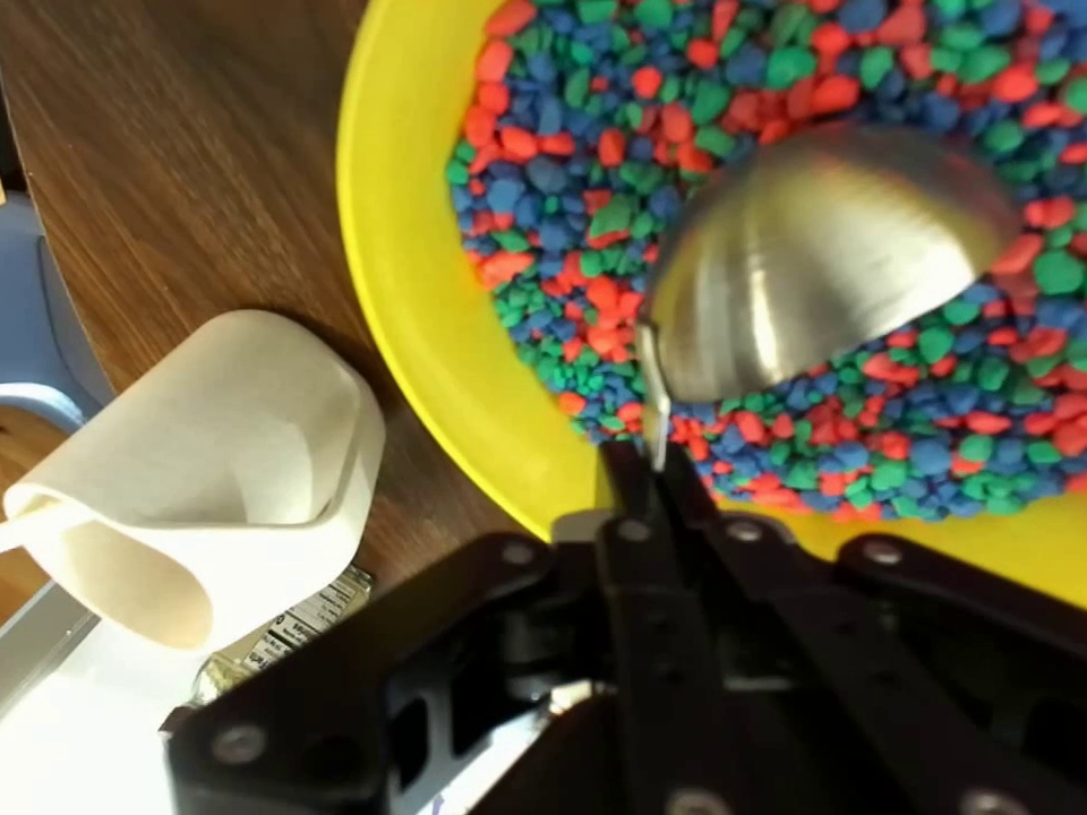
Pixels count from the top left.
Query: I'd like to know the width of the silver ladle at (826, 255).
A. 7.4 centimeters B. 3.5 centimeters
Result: B. 3.5 centimeters
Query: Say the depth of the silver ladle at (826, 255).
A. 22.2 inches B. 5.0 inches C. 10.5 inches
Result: B. 5.0 inches
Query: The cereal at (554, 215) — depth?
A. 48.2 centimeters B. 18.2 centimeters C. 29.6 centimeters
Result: B. 18.2 centimeters
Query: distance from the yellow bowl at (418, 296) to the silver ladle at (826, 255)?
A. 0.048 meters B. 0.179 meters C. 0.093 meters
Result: C. 0.093 meters
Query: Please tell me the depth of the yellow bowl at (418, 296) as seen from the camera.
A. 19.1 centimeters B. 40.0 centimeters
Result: A. 19.1 centimeters
